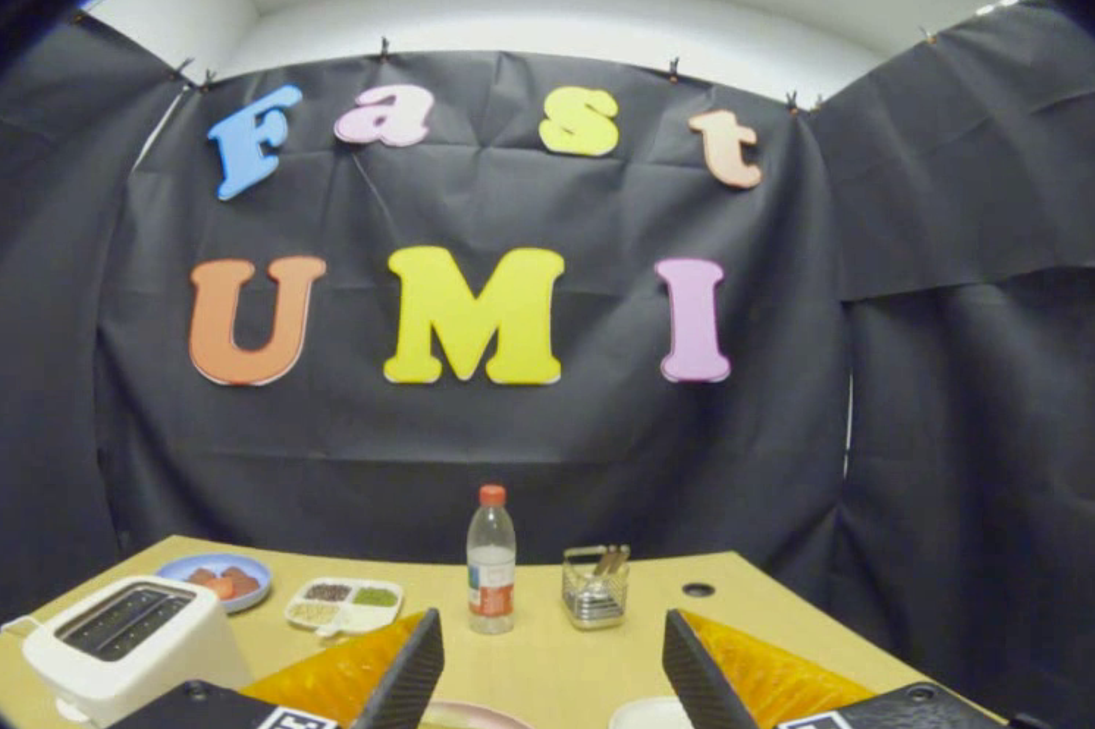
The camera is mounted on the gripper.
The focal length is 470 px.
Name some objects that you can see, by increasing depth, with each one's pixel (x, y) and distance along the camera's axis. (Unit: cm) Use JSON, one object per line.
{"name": "white divided tray", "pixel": [310, 607], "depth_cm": 52.2}
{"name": "plastic bottle", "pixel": [490, 539], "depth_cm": 54.7}
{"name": "clear utensil holder", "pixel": [595, 580], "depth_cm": 57.3}
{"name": "blue letter", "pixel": [241, 135], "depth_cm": 73.7}
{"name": "orange letter", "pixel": [213, 351], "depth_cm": 76.4}
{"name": "pink letter", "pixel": [391, 115], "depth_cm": 83.8}
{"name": "yellow letter", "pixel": [514, 308], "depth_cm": 92.1}
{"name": "yellow letter", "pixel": [579, 119], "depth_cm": 93.1}
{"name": "pink letter", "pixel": [695, 355], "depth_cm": 98.6}
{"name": "orange letter", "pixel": [724, 138], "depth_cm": 99.6}

